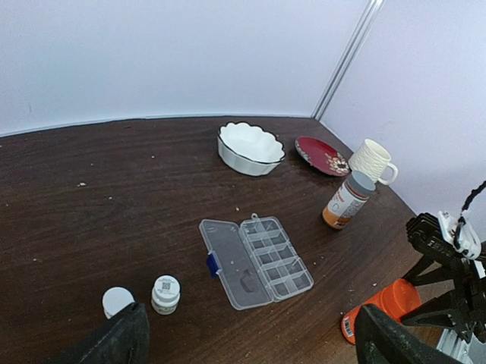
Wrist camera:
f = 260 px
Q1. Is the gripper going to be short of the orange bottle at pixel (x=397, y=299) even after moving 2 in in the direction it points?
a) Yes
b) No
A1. a) Yes

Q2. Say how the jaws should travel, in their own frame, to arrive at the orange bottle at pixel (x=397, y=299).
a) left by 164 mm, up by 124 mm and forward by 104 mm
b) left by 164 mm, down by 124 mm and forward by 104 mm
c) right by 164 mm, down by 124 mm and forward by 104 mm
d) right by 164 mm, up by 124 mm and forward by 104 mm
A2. c) right by 164 mm, down by 124 mm and forward by 104 mm

